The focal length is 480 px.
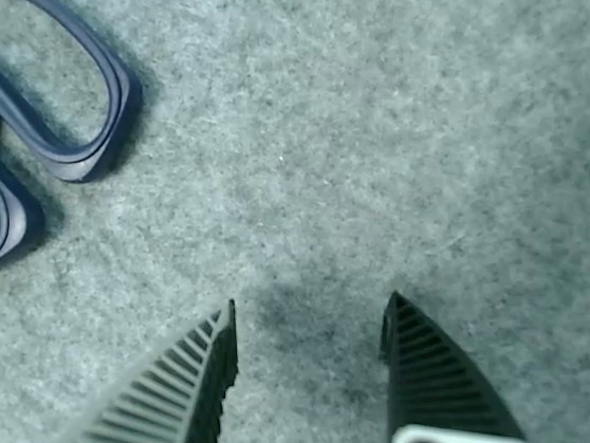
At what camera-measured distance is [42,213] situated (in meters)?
0.13

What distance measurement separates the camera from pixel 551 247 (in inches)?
4.59

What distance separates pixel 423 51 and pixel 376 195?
0.117 ft

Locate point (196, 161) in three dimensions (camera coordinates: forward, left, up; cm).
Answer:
(12.3, 2.6, 1.6)

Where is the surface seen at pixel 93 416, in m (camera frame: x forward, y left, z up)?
(0.082, 0.035, -0.034)

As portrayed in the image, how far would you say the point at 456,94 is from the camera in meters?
0.12

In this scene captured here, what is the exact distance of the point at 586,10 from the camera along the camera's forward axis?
112 mm

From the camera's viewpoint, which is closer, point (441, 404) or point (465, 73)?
point (441, 404)

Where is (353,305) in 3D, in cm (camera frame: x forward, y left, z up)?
(12.2, -1.5, -2.1)

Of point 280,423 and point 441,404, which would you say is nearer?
point 441,404

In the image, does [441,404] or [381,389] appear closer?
[441,404]

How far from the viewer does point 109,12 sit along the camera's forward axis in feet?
0.40

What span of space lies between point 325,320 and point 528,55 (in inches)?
3.15

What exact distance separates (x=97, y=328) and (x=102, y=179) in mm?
41

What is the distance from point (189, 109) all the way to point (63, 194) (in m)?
0.04

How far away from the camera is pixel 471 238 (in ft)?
0.39

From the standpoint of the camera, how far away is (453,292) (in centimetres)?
12.0

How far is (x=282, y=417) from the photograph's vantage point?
0.414 feet

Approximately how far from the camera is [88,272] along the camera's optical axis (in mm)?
129

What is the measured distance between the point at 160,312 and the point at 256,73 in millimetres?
67

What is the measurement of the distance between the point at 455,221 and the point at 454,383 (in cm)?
4.4
